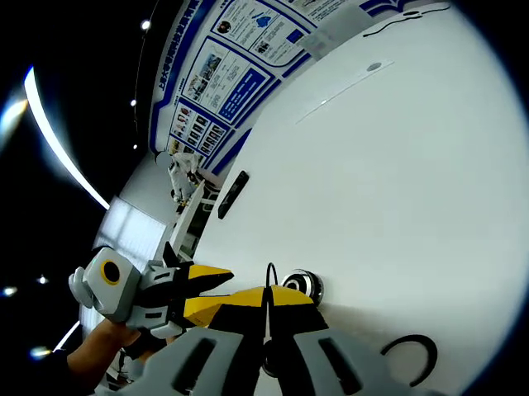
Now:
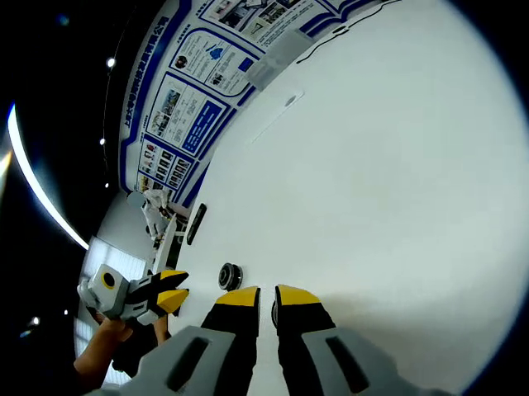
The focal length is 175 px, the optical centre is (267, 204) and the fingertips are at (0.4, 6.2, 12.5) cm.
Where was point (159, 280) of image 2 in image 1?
[186, 279]
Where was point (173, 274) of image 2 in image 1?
[210, 272]
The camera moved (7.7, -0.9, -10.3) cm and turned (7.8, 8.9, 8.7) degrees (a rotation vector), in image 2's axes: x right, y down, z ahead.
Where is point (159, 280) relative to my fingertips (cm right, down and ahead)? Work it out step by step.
In image 1: (186, 279)
Lens distortion: too large to triangulate
Estimated depth ≈ 21.1 cm
Right of the camera ≈ -16.6 cm
Down from the camera ≈ 11.7 cm
Offset = (right, down, depth) - fingertips = (-16.6, 11.7, 21.1) - (0.4, 6.2, 12.5) = (-17.0, 5.5, 8.6) cm
Between the fingers? no
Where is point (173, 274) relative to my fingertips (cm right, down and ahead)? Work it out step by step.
In image 1: (210, 272)
Lens distortion: too large to triangulate
Estimated depth ≈ 21.7 cm
Right of the camera ≈ -13.9 cm
Down from the camera ≈ 10.4 cm
Offset = (right, down, depth) - fingertips = (-13.9, 10.4, 21.7) - (0.4, 6.2, 12.5) = (-14.3, 4.2, 9.2) cm
Between the fingers? no
